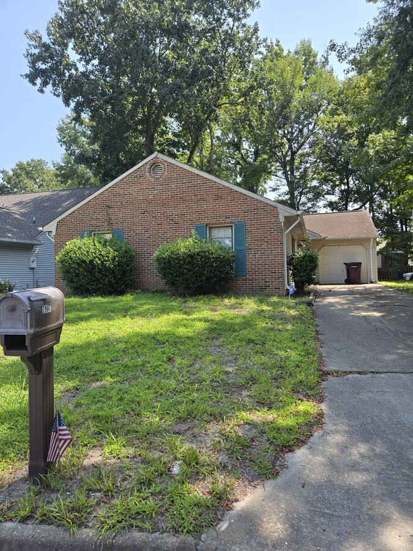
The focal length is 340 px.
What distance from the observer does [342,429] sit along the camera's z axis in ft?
9.19

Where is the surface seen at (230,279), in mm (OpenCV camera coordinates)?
(762, 127, 10711)

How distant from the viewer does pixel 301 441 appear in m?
2.62

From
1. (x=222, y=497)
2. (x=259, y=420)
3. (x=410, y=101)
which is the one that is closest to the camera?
(x=222, y=497)

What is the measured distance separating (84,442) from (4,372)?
213 cm

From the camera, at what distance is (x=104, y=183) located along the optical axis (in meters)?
22.5

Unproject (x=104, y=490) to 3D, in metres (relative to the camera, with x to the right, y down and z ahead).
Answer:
(-0.62, 1.31, 2.04)

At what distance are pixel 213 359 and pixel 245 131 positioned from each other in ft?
78.8

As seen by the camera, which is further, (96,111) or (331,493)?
(96,111)

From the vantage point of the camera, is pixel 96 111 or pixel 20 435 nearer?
pixel 20 435

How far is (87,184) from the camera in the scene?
30.5 meters

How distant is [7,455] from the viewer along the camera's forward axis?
243 cm

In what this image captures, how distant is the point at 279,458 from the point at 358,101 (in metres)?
14.2

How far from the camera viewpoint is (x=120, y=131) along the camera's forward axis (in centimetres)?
1980

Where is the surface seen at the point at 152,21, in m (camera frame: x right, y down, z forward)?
(-2.77, -13.07, 17.28)

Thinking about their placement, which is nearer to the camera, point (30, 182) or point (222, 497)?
point (222, 497)

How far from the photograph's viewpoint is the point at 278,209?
1041cm

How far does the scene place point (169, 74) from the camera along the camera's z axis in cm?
1858

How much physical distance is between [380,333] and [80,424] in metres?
5.27

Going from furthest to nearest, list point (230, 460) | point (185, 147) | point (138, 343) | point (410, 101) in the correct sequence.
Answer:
1. point (185, 147)
2. point (410, 101)
3. point (138, 343)
4. point (230, 460)

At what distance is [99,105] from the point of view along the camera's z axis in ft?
60.6

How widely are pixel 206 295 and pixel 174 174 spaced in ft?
14.4

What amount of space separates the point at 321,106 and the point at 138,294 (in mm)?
20814
